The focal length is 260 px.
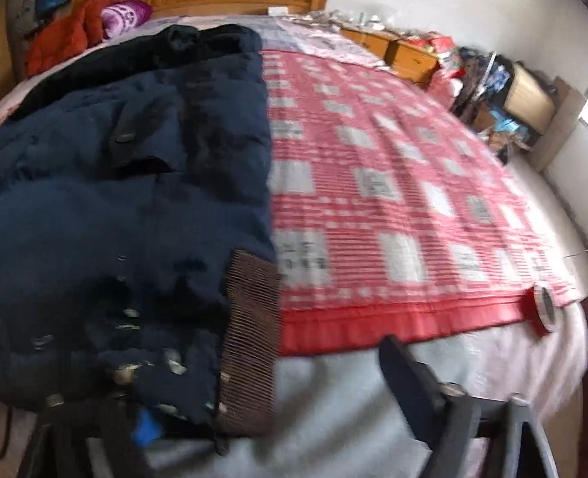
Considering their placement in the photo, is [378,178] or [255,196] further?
[378,178]

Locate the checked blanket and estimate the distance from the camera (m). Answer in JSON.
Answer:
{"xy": [381, 181], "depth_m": 0.230}

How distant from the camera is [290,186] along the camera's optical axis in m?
0.203

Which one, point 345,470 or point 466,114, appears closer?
point 345,470

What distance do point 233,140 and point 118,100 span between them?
189mm

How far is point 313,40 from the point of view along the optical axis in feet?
2.529

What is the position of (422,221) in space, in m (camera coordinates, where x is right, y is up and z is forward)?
(0.110, 0.017, 0.208)

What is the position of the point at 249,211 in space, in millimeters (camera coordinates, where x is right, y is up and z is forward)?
(-28, 17, 161)

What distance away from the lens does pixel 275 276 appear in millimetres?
148

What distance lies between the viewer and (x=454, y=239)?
20.4cm

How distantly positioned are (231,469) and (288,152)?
23.8cm

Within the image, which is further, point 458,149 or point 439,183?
point 458,149

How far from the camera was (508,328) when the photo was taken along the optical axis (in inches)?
6.36

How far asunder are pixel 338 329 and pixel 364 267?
0.047 meters

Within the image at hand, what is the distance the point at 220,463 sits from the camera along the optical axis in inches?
3.46

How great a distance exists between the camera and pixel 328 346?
0.445 feet

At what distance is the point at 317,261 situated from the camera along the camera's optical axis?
6.49 inches

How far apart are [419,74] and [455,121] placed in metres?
1.725
